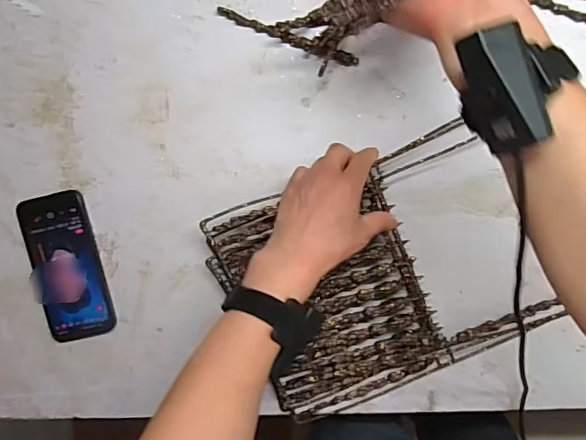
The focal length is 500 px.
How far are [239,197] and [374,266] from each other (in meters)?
0.164

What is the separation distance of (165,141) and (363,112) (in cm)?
21.9

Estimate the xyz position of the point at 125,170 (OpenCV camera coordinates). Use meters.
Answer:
(-0.187, -0.055, 0.557)

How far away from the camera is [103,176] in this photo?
560 millimetres

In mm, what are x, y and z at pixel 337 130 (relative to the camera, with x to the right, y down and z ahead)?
(47, -96, 528)

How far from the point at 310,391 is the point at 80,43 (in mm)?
458

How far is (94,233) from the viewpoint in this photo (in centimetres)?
57.0

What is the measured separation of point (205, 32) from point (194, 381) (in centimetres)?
36.2

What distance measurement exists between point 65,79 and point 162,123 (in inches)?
4.62

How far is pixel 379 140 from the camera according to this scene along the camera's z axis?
0.524 metres

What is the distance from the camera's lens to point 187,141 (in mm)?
550

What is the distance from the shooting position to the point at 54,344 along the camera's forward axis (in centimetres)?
59.8

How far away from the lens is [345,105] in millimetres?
523

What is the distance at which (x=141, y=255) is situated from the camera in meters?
0.570

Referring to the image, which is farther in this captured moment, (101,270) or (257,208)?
(101,270)

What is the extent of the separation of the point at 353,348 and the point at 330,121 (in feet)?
0.799

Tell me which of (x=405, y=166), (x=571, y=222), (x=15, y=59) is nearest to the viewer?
(x=571, y=222)

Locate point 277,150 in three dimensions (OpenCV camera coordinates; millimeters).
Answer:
(-17, -76, 542)

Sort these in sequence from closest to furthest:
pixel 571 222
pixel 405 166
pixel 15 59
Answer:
pixel 571 222, pixel 405 166, pixel 15 59

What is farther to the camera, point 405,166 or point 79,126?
point 79,126

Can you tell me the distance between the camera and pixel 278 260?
1.346ft

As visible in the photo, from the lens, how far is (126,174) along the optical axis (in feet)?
1.832

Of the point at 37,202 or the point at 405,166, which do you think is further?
the point at 37,202
